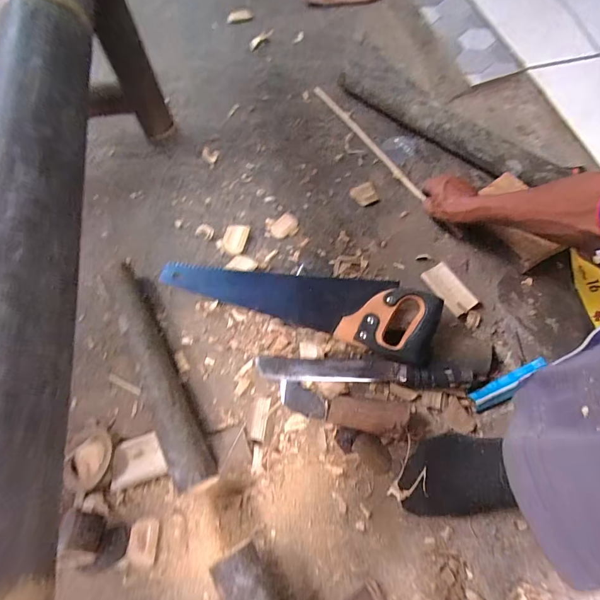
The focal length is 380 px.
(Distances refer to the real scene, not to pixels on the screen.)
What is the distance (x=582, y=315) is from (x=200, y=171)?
749mm

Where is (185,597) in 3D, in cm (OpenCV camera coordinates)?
(-14.4, 37.5, 47.9)

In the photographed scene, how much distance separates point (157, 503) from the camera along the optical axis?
1.726ft

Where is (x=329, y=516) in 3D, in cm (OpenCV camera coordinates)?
(4.1, 29.7, 51.6)

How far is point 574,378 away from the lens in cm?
19.3

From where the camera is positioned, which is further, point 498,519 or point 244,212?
point 244,212

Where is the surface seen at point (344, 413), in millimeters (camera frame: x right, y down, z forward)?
(65, 165, 548)

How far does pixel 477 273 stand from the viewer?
25.98 inches

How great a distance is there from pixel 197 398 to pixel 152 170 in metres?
0.471

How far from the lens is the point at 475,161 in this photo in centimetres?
73.3

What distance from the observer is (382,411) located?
1.770ft

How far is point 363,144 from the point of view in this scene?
0.807m

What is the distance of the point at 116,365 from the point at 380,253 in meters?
0.486

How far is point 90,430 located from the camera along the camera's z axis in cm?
56.2

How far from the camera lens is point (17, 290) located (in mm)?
244

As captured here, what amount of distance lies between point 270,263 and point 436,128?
1.433 feet

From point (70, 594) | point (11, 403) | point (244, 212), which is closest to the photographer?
point (11, 403)

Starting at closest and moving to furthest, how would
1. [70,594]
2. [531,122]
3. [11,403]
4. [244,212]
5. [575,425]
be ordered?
1. [575,425]
2. [11,403]
3. [70,594]
4. [244,212]
5. [531,122]

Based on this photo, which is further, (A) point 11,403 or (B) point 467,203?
(B) point 467,203

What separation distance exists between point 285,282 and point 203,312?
0.147 metres

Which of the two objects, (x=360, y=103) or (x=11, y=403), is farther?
(x=360, y=103)

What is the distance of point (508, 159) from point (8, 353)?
2.579 ft

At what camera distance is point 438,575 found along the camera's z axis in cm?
48.6
